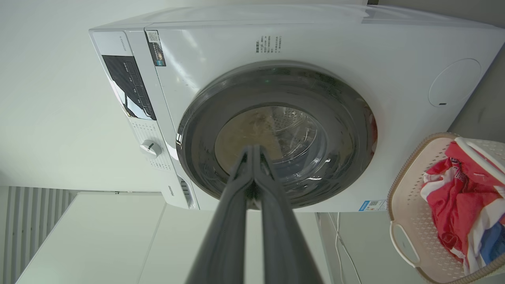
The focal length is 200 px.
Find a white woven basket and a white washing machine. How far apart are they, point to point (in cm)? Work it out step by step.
White woven basket: pixel (437, 265), depth ≈ 41.8 cm
White washing machine: pixel (325, 82), depth ≈ 35.8 cm
Offset across the image ≈ 49.0 cm
Depth offset = 41.8 - 35.8 = 6.0 cm
Total distance = sqrt(offset across the image^2 + depth offset^2) = sqrt(49.0^2 + 6.0^2) = 49.4 cm
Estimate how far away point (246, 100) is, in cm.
40.2
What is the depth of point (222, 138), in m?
0.503
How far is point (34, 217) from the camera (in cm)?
181.9
